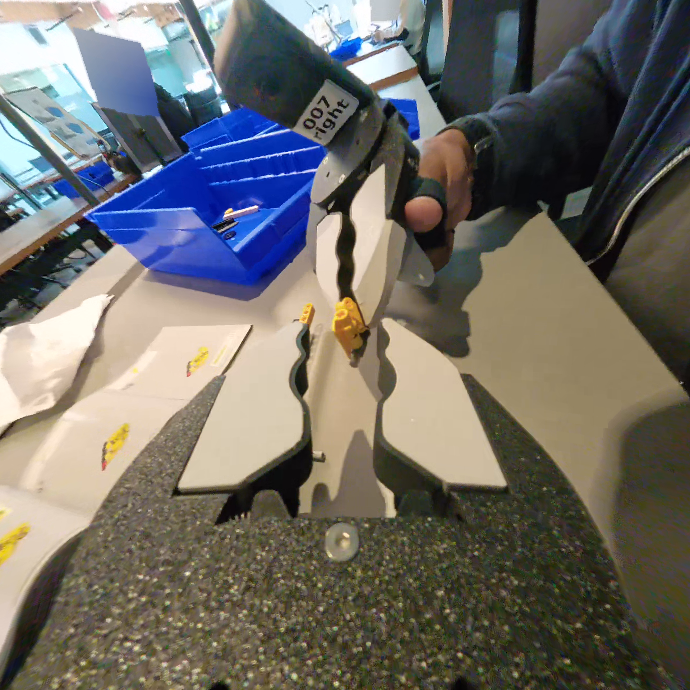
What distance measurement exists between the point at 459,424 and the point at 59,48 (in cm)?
776.6

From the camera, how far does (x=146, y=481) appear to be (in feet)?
0.207

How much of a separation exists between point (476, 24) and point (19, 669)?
1.468 m

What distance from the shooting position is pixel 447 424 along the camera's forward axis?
3.00 inches

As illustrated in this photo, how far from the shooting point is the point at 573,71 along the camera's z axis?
9.84 inches

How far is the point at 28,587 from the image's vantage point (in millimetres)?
144

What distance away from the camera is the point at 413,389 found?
0.087 m

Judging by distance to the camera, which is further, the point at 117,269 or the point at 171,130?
the point at 171,130

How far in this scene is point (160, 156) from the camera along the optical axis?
1.565 meters

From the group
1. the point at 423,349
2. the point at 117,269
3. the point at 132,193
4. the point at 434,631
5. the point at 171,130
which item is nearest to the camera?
the point at 434,631

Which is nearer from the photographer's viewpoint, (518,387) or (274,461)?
(274,461)

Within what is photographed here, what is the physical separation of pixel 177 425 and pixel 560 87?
374 millimetres

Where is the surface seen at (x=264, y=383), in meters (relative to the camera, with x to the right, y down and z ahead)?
(-0.025, 0.012, 0.090)

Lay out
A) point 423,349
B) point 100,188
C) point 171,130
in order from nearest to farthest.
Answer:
point 423,349 → point 171,130 → point 100,188

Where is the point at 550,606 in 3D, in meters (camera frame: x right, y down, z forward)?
(0.030, 0.038, 0.043)

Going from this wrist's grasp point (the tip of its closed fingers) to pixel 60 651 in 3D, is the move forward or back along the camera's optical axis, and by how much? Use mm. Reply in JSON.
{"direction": "back", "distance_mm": 103}

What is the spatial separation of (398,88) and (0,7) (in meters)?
6.889

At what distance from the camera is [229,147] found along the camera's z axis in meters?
0.456

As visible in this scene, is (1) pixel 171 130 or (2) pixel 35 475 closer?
(2) pixel 35 475

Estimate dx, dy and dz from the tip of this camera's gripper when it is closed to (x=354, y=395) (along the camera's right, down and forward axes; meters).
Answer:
(0.008, 0.046, 0.066)

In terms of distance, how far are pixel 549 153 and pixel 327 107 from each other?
0.199 meters

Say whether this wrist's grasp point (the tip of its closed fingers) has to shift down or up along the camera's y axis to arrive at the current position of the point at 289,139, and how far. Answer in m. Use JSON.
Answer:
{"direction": "up", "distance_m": 0.273}

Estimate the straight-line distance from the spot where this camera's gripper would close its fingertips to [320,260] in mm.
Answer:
68

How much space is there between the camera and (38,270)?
143.8 centimetres

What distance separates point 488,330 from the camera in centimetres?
21.3

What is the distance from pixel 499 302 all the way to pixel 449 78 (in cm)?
125.9

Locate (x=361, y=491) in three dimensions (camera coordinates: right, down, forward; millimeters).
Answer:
(9, 84, 166)
